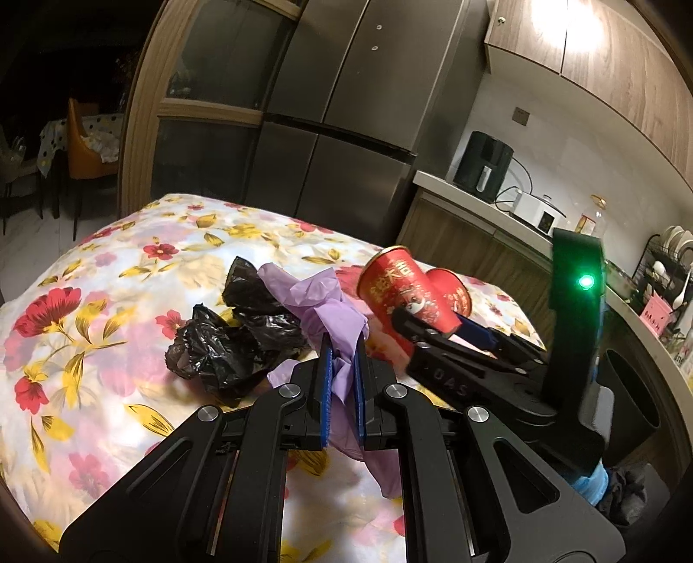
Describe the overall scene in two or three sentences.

A black gripper holds a crumpled purple item above a table with a floral cloth, where a crumpled black plastic bag and red cups also sit. A second black device with a glowing green light reaches in from the right. Behind the table is a kitchen with a large dark metallic appliance, a counter and wooden cabinets.

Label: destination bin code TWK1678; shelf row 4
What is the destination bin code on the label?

The destination bin code is TWK1678.

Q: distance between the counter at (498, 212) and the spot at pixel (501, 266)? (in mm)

190

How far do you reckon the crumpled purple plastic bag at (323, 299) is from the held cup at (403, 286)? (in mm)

102

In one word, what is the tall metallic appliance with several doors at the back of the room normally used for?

Refrigeration

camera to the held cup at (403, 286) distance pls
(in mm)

208

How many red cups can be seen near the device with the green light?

Two red cups

